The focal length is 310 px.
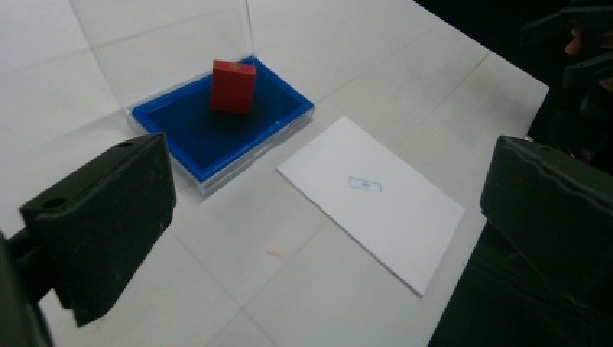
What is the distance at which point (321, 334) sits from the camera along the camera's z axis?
0.199 m

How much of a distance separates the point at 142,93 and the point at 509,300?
34.7cm

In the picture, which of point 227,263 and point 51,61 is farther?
point 51,61

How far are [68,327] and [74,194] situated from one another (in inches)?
6.23

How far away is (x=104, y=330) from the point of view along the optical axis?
0.557ft

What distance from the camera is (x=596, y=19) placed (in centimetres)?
33.2

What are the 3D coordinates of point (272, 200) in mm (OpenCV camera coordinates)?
(-27, 21, 244)

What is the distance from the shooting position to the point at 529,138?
0.402 metres

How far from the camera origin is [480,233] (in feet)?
0.937

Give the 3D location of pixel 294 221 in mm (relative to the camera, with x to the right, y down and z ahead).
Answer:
(-9, 37, 239)

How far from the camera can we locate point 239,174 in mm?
249

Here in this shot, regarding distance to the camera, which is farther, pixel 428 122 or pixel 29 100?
pixel 428 122

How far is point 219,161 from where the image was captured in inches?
9.24

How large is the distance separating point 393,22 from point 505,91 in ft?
0.638

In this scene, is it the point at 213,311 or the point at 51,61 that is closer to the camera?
the point at 213,311

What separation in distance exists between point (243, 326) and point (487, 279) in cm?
19.9

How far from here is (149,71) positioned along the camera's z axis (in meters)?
0.259

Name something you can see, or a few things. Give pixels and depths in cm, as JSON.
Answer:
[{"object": "small red block", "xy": [233, 86], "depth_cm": 24.3}, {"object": "shallow blue tray", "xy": [188, 136], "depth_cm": 24.0}]
